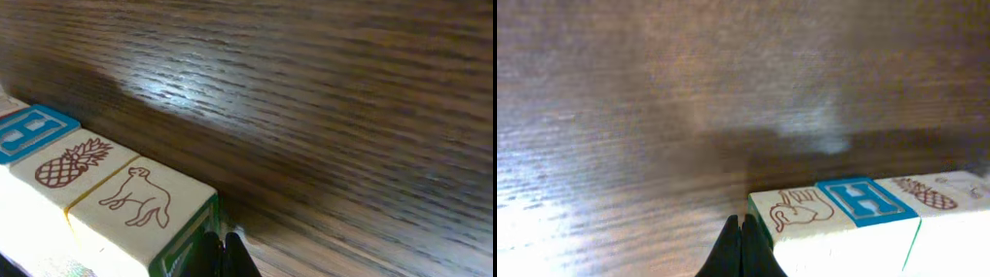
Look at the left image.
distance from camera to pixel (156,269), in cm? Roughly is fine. About 7 centimeters.
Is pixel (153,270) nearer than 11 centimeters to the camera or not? Yes.
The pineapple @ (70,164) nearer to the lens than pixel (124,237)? No.
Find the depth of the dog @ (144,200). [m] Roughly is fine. About 0.08 meters.
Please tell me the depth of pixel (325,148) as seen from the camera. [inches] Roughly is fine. About 3 inches.
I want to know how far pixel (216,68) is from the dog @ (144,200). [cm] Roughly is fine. About 4 centimeters.
